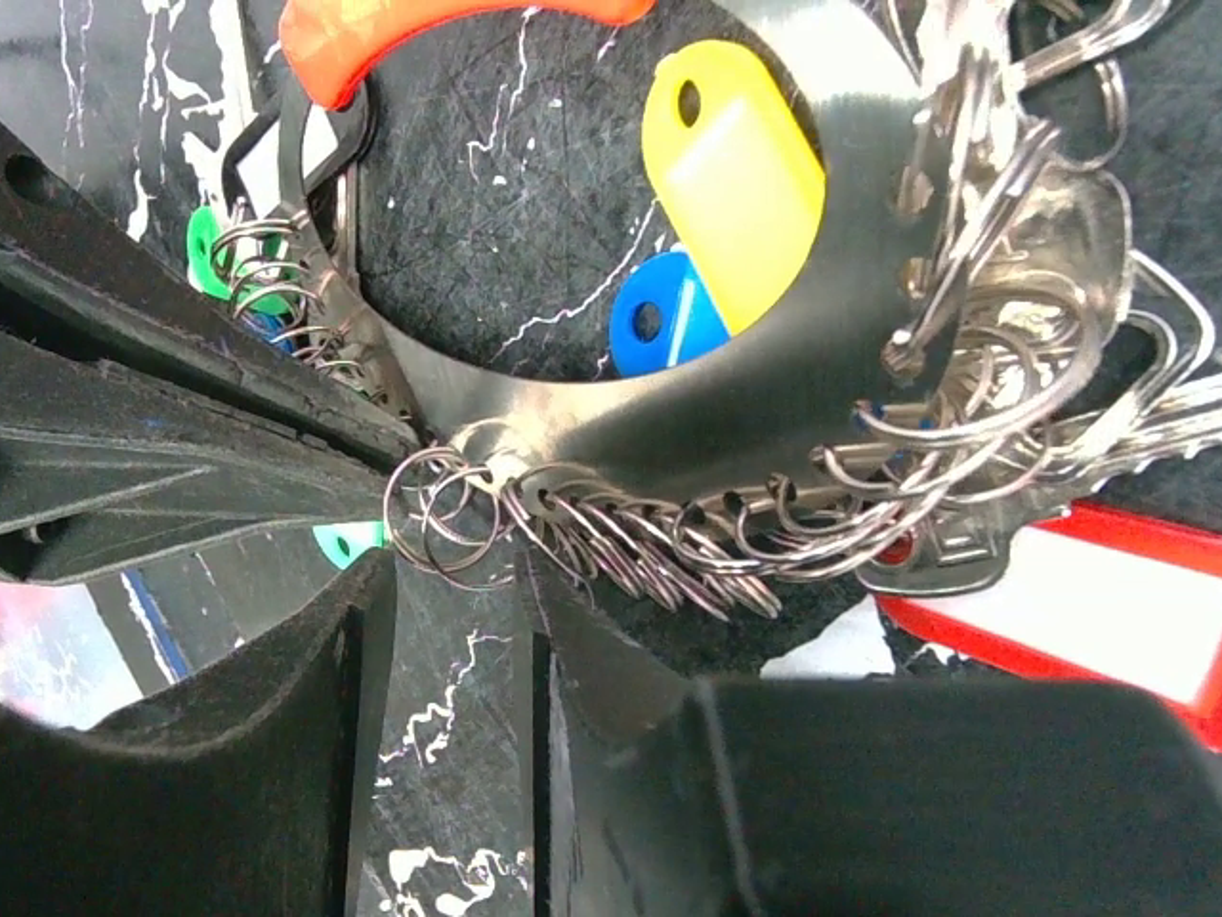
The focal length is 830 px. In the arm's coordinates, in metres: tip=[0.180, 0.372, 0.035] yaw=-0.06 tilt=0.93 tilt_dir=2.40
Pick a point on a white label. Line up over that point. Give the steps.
White label: at (1123, 612)
Spot straight below the gripper: (492, 546)
Gap right in the picture ≈ 0.094 m
Gap up in the picture ≈ 0.022 m (as if seen from straight overhead; perspective puts the point's pixel below the landing spot)
Picture right, in the arm's axes = (cos(yaw), sin(yaw)) = (cos(-0.06), sin(-0.06)) = (0.998, -0.060)
Picture up, in the arm's axes = (-sin(yaw), cos(yaw)) = (0.060, 0.998)
Move = gap right × picture right + gap up × picture up = 0.094 × (0.998, -0.060) + 0.022 × (0.060, 0.998) = (0.095, 0.016) m
Goal = tip + move = (0.180, 0.372) + (0.095, 0.016) = (0.275, 0.388) m
Length of the move = √(0.095² + 0.016²) = 0.096 m
Lined up before moving (within 0.02 m)? 0.096 ≥ 0.02, so no
